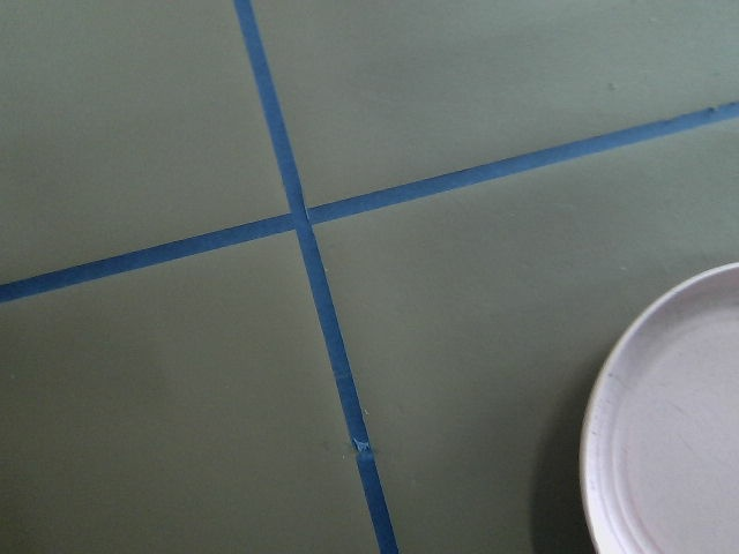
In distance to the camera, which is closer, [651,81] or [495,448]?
[495,448]

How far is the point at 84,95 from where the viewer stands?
1.020 feet

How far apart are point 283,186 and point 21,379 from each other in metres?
0.18

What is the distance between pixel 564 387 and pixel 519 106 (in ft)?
0.56

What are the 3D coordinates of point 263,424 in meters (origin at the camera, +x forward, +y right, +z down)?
(0.298, -0.059, 0.080)

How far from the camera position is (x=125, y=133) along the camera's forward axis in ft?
1.02

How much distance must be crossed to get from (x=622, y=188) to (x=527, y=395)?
0.456 ft

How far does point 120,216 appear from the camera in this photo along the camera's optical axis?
1.000 ft

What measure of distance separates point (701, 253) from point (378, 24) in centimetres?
24.1

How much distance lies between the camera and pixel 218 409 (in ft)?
0.98

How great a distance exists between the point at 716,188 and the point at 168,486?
14.47 inches

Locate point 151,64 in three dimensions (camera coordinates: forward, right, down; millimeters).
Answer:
(315, -128, -127)

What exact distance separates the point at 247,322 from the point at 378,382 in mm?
81

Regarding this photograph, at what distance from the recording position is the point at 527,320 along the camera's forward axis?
1.032ft

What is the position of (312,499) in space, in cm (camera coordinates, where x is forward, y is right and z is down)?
(29.6, -3.2, 12.1)

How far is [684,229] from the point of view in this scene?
0.33m

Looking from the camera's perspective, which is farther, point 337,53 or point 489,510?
point 337,53

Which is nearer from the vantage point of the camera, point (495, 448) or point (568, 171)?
point (495, 448)

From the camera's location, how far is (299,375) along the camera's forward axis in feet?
0.99

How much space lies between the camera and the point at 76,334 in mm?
296

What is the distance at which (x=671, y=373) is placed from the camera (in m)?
0.31
